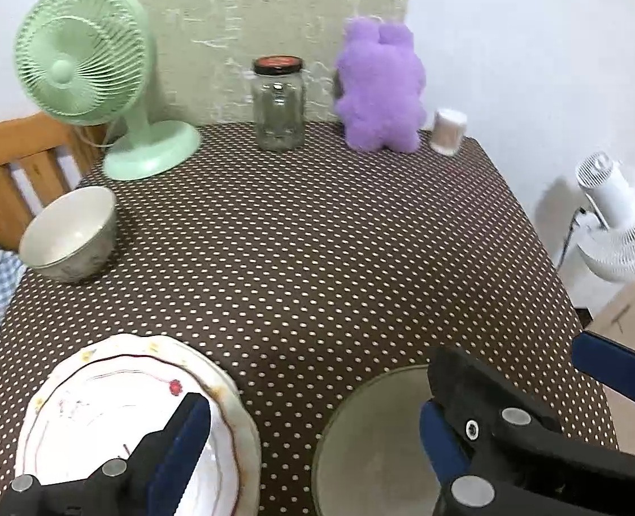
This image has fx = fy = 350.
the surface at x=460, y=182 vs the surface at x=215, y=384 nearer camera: The surface at x=215, y=384
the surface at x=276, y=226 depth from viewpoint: 0.401 metres
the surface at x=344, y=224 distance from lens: 0.410 metres
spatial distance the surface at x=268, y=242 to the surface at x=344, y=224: 0.092 metres
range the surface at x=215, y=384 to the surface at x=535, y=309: 0.345 metres
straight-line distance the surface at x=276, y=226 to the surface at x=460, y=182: 0.295 metres
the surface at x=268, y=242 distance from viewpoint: 0.383 metres
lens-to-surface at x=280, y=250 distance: 0.375 metres
